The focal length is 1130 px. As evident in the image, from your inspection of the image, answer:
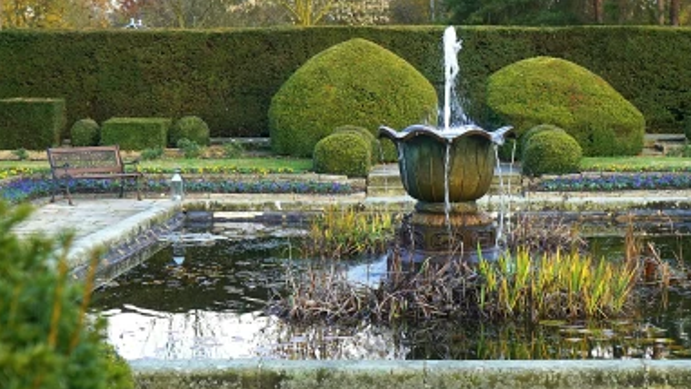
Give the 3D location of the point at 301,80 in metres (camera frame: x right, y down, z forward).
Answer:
(-0.72, -1.89, 19.12)

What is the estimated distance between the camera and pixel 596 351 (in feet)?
21.5

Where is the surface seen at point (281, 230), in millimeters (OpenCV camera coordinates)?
(-668, 383, 11992)

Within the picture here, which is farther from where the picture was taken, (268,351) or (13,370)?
(268,351)

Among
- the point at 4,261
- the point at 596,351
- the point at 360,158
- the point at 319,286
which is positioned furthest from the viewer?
the point at 360,158

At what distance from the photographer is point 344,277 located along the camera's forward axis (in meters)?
8.38

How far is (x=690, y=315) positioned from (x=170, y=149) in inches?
612

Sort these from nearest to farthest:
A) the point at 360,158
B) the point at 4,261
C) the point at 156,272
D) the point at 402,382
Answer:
the point at 4,261
the point at 402,382
the point at 156,272
the point at 360,158

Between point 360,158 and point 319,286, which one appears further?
point 360,158

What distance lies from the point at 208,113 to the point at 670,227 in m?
12.5

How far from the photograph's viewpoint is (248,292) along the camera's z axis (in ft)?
28.1

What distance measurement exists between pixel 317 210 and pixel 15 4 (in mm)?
22744

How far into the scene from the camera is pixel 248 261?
32.8 ft

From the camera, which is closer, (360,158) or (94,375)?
(94,375)

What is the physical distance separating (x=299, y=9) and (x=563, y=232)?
70.5ft

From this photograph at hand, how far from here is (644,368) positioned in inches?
212

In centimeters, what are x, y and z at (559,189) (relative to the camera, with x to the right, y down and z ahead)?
(279, -7, 1461)

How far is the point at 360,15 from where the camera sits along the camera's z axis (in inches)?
1319

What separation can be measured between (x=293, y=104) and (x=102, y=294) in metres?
10.7

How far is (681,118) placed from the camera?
22474 millimetres

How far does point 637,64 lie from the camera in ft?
72.7

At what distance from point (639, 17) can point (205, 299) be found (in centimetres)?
2951

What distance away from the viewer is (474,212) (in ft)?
32.1
